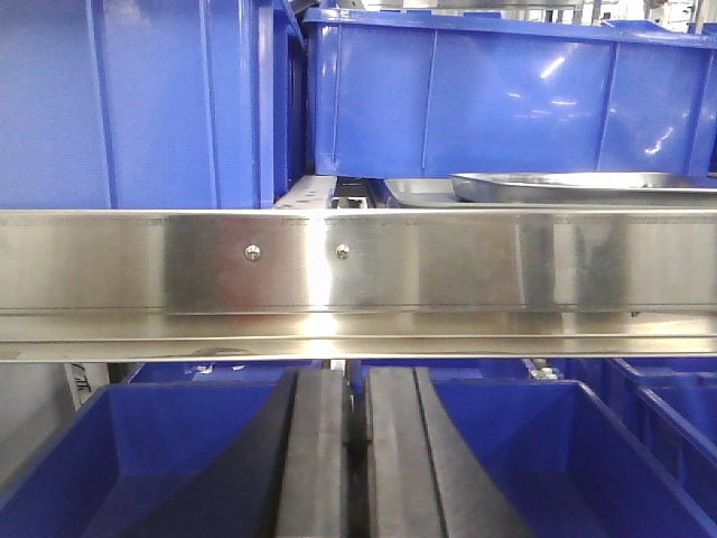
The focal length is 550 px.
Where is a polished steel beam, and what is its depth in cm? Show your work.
Position in the image: (448, 263)
Edge pixels: (358, 210), (358, 355)
Size in pixels = 355 − 210 = 145 px
True size ≈ 9.3 cm
Depth = focal length × true size / size in pixels = 550 × 9.3 / 145 = 35.3 cm
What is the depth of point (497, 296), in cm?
35.1
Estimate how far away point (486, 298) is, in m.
0.351
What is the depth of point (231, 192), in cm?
37.5
